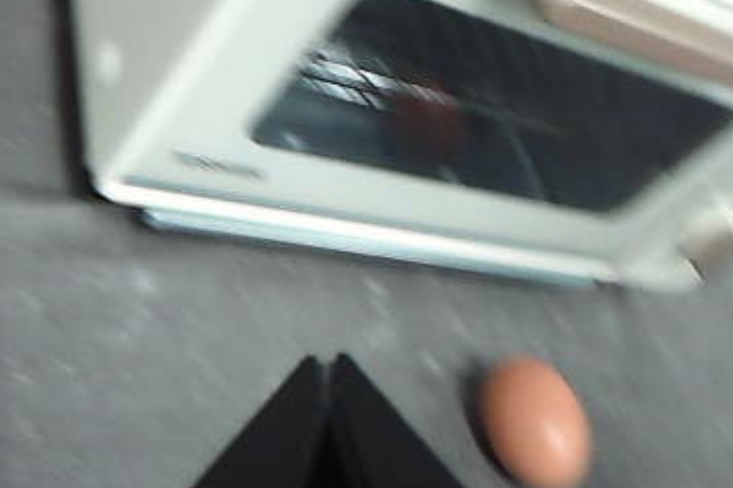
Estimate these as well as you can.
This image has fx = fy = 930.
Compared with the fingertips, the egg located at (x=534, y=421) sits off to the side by 89 millimeters right.
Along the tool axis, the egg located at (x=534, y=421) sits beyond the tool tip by 240 millimeters.
